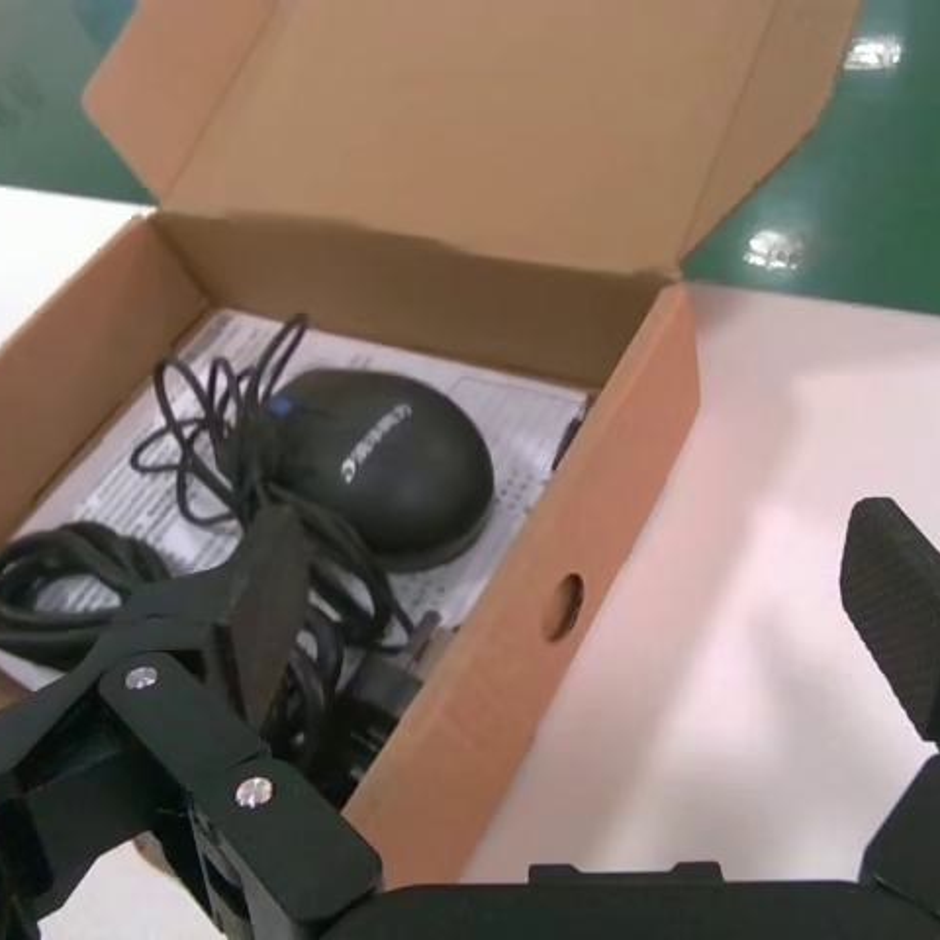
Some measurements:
Operator: Which way would a fan aimed from the black mouse at the lid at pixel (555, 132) push the air, left or right as seen by the camera?
Robot: right
Operator: If a zoomed-in crop is centered on the black mouse and I want it on the lid instead, which way do I slide the crop, right or left?
Robot: right
Operator: After rotating the image 180 degrees, would the lid be shown higher than the black mouse?
Robot: no
